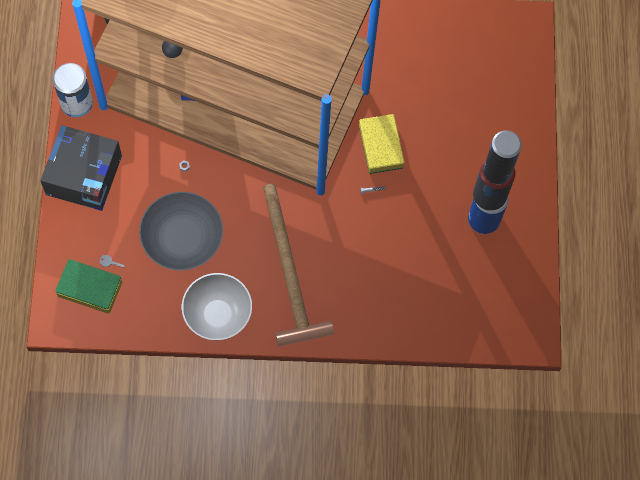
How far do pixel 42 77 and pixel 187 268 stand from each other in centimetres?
112.8

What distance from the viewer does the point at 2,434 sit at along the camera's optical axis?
3622mm

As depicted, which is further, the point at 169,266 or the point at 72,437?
the point at 72,437

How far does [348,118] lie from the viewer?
10.339 feet

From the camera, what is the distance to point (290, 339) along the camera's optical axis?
9.787 ft

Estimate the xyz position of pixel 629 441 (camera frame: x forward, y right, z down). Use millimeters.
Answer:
(3651, 730, 475)

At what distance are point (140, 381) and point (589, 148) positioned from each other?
4.144ft

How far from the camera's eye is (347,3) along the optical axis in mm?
2766

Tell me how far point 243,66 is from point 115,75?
55.3cm

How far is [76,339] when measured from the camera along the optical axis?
9.836 ft

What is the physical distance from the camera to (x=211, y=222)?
306.8 cm

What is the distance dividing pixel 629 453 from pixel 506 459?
0.955 feet

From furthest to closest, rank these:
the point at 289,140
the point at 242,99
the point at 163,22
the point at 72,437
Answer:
the point at 72,437
the point at 289,140
the point at 242,99
the point at 163,22

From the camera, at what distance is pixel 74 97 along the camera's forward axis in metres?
3.066

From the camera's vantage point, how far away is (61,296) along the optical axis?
3.012m

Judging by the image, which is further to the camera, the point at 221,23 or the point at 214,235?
the point at 214,235

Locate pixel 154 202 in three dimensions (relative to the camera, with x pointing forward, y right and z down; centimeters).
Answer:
(305.7, -32.7, -7.4)
